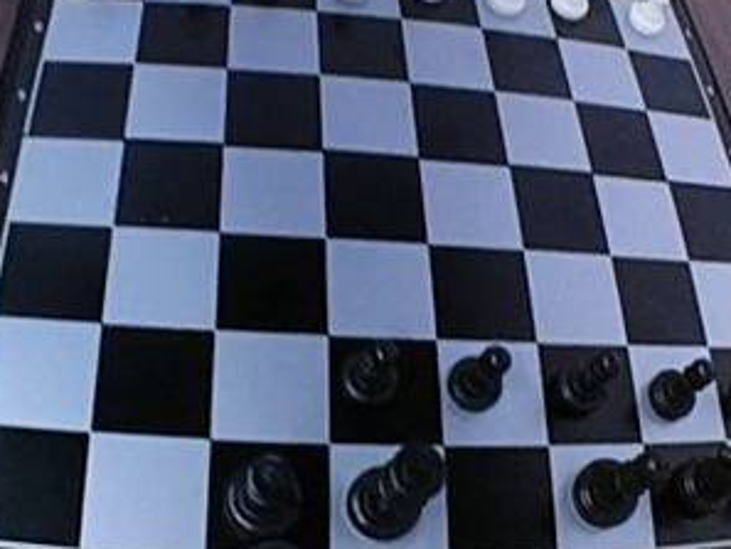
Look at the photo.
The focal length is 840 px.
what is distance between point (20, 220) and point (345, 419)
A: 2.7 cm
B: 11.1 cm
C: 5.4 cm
B

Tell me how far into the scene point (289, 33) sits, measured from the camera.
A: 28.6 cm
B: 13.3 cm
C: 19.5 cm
A

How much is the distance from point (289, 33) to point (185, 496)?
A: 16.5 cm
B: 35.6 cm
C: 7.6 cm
A

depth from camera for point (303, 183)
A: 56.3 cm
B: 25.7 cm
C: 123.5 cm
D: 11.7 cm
B

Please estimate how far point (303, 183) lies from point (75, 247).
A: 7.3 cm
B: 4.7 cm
A

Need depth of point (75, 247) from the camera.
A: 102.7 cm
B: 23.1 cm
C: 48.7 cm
B

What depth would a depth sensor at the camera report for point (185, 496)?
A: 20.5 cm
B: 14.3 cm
A

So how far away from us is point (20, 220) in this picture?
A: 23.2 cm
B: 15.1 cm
A

